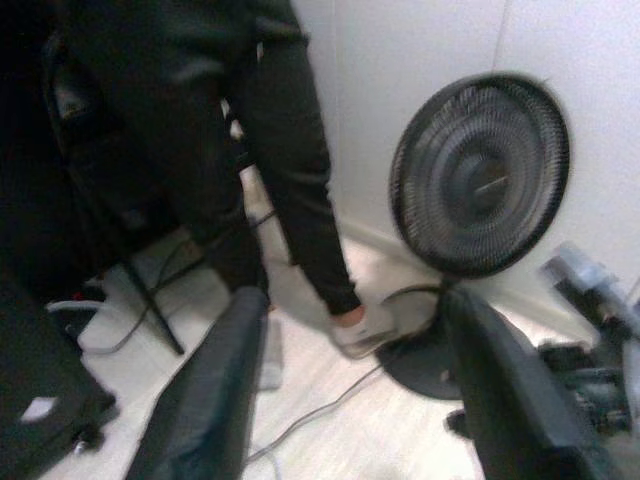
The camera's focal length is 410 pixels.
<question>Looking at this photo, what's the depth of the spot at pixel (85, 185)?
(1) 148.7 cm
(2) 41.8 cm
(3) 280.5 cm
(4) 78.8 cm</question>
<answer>4</answer>
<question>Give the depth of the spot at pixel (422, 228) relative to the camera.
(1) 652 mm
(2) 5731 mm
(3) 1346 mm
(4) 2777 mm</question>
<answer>1</answer>
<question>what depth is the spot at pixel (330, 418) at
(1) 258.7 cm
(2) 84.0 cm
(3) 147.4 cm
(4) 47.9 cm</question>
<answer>2</answer>
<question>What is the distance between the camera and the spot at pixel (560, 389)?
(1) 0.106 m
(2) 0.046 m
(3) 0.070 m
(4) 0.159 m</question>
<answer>3</answer>
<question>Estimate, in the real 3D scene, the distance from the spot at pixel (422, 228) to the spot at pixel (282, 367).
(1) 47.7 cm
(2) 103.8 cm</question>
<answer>1</answer>
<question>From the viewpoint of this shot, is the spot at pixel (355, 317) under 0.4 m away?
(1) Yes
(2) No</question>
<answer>2</answer>
